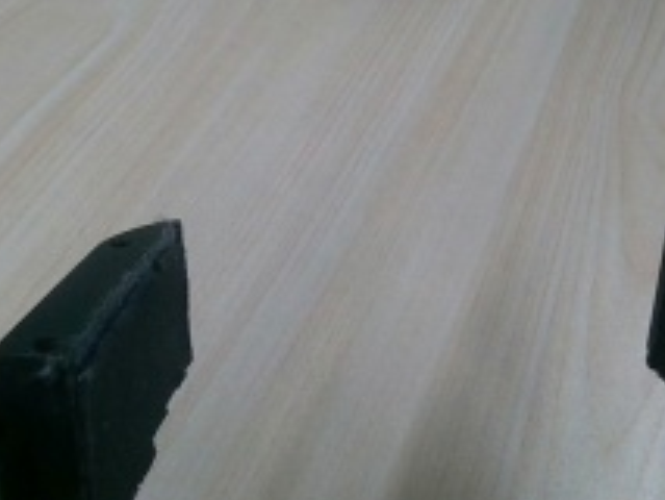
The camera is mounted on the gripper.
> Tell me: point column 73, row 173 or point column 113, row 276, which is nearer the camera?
point column 113, row 276
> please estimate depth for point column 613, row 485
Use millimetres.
134 millimetres
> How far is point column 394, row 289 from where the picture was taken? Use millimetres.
156 millimetres
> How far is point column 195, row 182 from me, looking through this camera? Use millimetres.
171 millimetres
